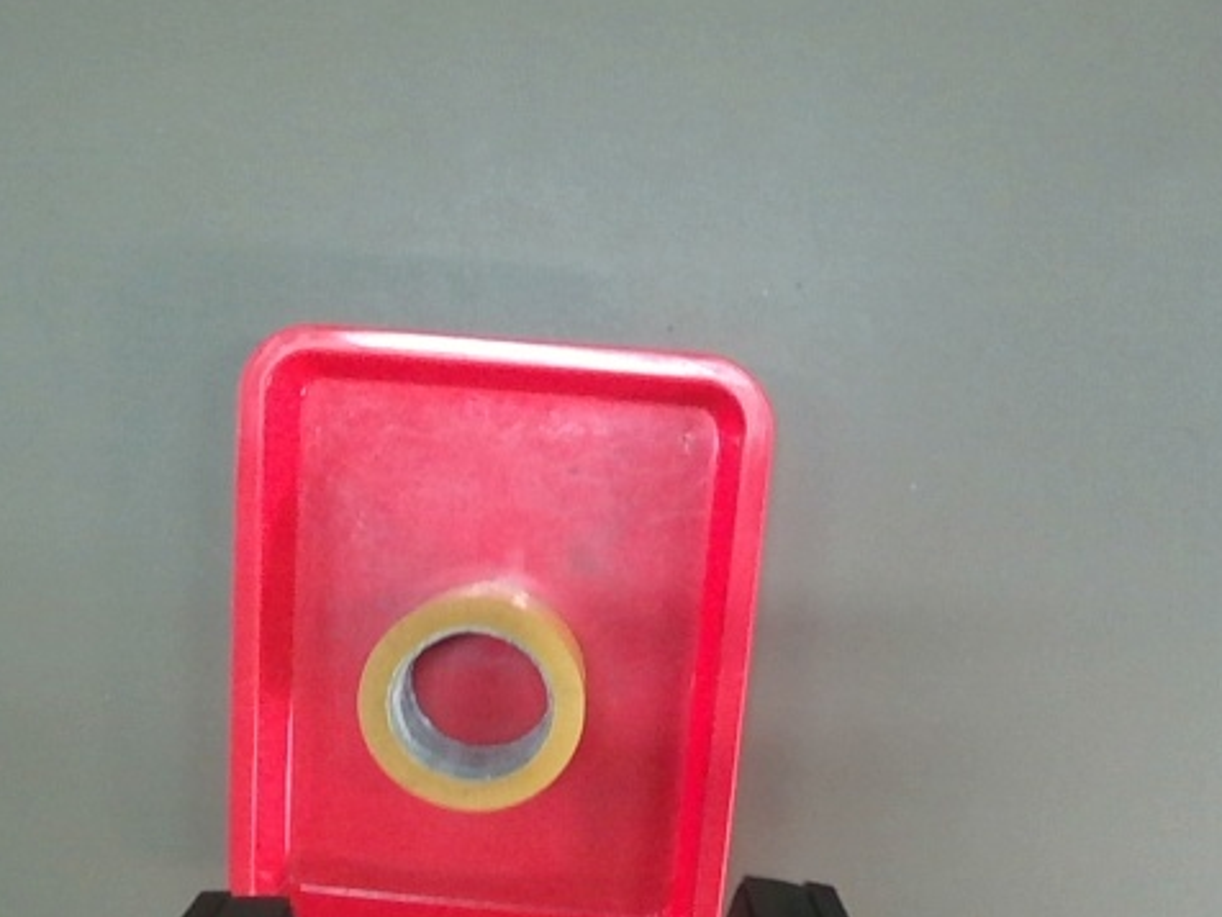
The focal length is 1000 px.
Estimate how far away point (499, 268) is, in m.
0.505
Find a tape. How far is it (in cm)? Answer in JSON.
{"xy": [455, 771], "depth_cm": 50.7}
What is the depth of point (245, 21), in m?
0.490
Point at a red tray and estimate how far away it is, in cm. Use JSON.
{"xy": [414, 468], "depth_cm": 52.0}
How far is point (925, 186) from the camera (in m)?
0.491
